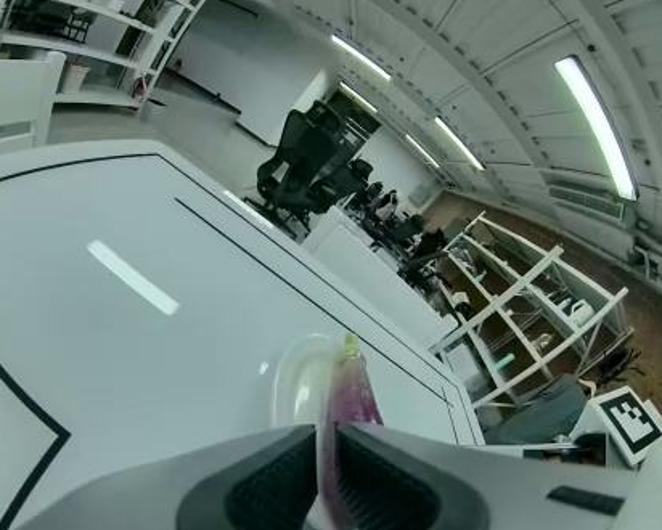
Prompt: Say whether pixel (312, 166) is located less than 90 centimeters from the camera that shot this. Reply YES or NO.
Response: NO

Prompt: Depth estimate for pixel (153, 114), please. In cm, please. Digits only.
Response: 244.0

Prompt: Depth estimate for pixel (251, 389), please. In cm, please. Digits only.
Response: 15.1

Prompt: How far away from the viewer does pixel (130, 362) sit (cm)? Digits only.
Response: 10.8

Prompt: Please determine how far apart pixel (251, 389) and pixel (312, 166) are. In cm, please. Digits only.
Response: 189.6

